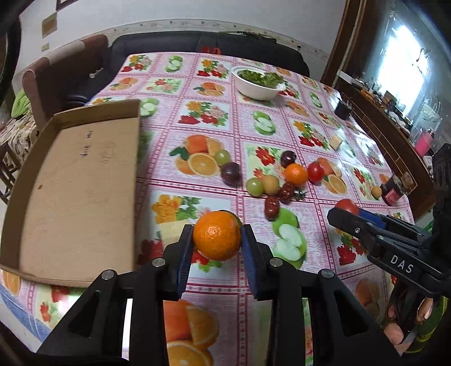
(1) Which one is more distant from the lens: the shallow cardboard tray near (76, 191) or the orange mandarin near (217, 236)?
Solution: Probably the shallow cardboard tray.
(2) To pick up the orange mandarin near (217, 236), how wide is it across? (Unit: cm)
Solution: 3.1 centimeters, roughly.
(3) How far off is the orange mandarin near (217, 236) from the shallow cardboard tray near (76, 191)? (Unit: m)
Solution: Best guess: 0.204 meters.
